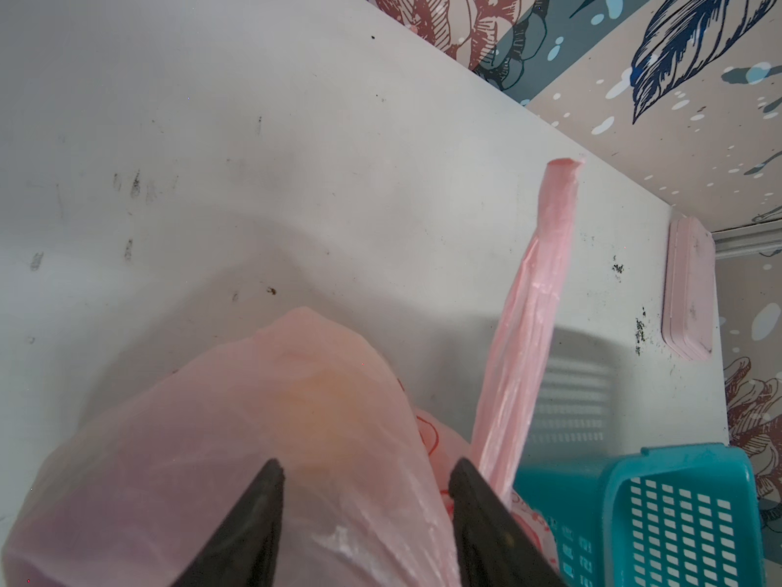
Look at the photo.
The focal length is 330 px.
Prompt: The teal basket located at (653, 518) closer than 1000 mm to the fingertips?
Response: Yes.

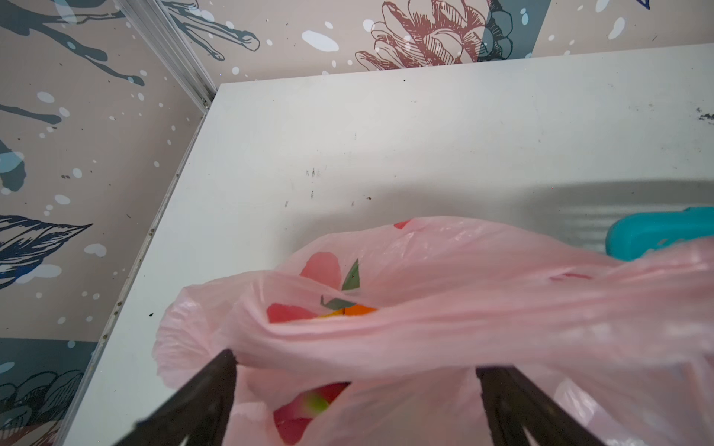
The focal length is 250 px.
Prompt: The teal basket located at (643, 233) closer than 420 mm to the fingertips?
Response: Yes.

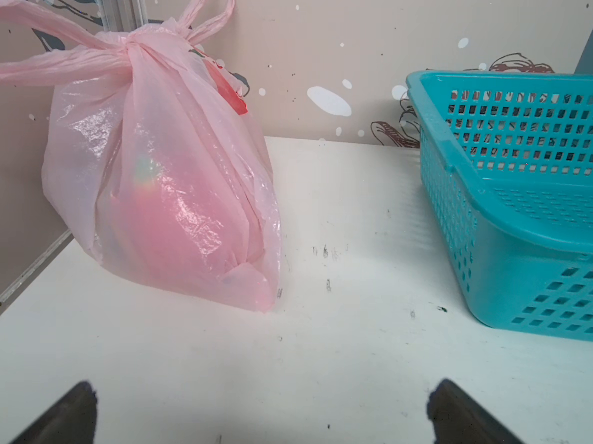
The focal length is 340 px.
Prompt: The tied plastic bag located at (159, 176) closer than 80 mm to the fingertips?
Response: No.

